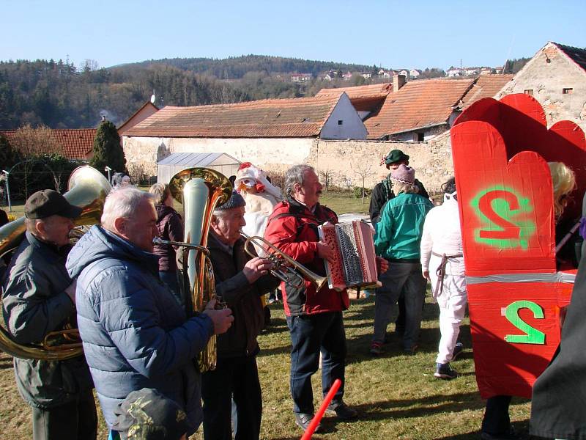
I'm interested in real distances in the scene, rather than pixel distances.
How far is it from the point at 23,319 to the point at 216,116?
33.3 metres

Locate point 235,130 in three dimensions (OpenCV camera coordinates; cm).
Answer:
(-347, -537, 3266)

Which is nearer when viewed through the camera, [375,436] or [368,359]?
[375,436]

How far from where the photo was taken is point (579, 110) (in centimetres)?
1966

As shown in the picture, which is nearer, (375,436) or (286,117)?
(375,436)

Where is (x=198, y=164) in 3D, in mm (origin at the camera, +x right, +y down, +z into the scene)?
(-4094, -2405, 23547)

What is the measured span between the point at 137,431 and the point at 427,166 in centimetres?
2257

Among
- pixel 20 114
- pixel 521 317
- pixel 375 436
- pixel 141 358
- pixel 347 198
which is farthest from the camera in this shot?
pixel 20 114

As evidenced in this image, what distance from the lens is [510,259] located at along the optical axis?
322 cm

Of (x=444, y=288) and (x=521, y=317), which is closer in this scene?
(x=521, y=317)

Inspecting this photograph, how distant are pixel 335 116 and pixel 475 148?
1084 inches

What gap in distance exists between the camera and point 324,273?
407 cm

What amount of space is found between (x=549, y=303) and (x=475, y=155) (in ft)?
3.24

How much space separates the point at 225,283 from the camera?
3215mm

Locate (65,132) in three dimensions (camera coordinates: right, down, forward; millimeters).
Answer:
(-18326, -7053, 43625)

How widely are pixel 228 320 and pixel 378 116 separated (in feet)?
112

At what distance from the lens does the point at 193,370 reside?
9.09 ft

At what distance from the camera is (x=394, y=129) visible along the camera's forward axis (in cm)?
3259

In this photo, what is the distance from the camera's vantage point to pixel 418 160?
77.0 ft

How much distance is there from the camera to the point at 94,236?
2479 millimetres

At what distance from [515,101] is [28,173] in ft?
87.4

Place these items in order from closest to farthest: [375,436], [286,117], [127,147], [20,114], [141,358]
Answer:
1. [141,358]
2. [375,436]
3. [286,117]
4. [127,147]
5. [20,114]

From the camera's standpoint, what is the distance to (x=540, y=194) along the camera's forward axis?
314cm
